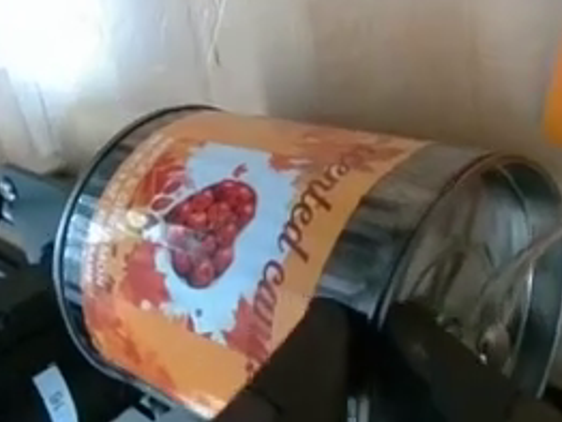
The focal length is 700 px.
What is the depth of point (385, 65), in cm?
16.0
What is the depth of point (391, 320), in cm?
9.7
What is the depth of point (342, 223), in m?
0.109
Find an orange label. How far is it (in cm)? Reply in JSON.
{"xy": [232, 196], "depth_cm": 12.1}
